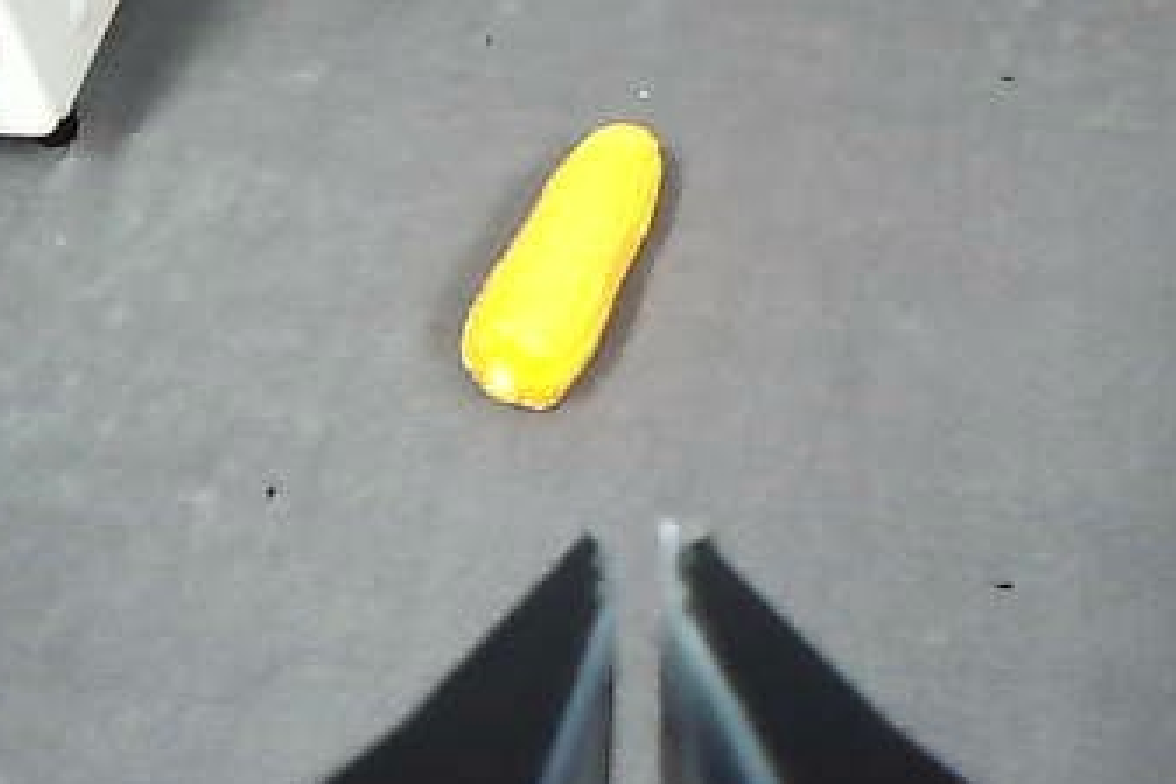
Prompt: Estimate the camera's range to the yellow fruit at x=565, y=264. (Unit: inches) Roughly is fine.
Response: 22 inches

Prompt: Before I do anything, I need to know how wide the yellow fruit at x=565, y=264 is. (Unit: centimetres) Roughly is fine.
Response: 5 centimetres

